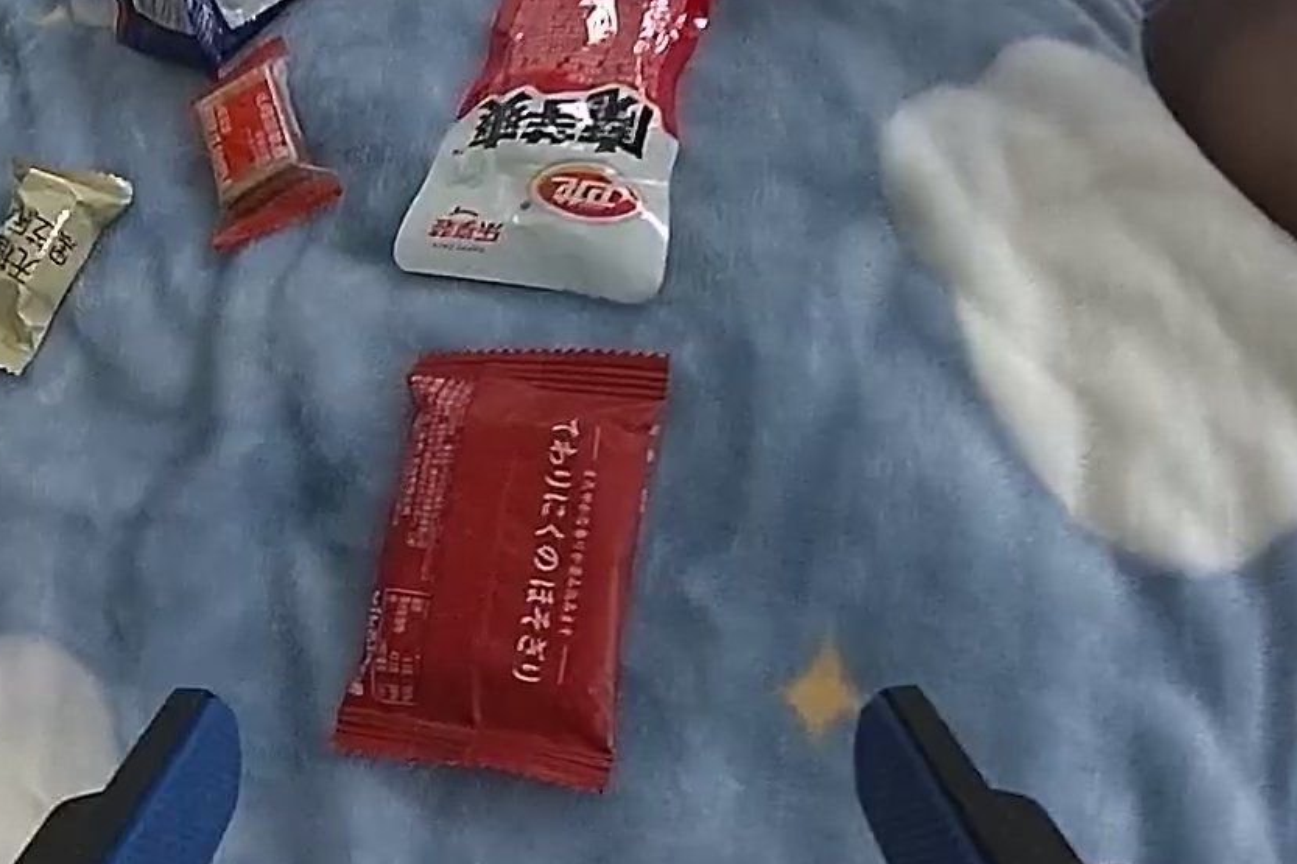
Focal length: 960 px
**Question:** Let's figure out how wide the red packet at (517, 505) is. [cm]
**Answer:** 4.9

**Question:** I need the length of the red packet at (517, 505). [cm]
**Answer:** 8.7

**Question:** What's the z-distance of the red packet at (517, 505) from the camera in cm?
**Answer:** 19.0

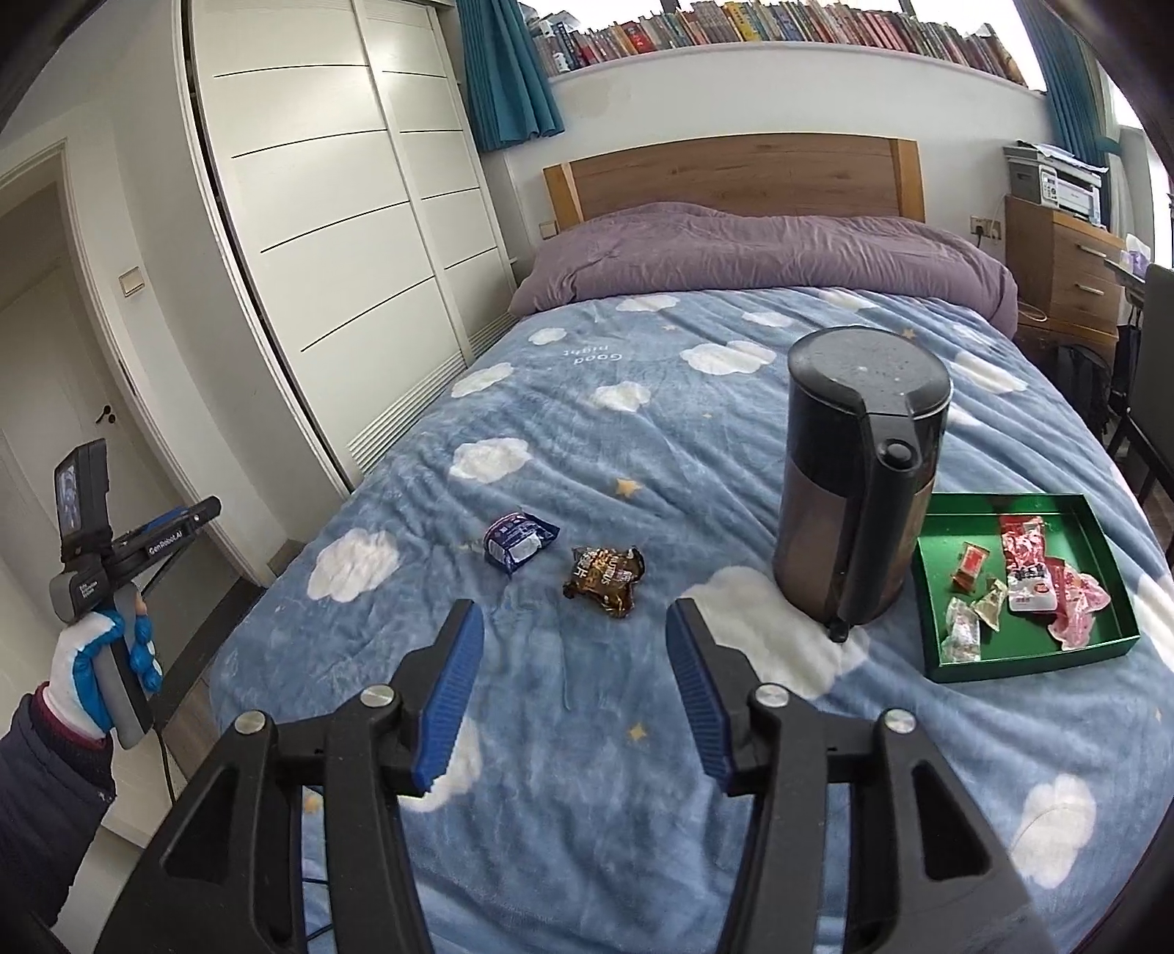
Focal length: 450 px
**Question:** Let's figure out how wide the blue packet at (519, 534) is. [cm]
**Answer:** 8.1

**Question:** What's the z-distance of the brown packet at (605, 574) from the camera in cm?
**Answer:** 43.9

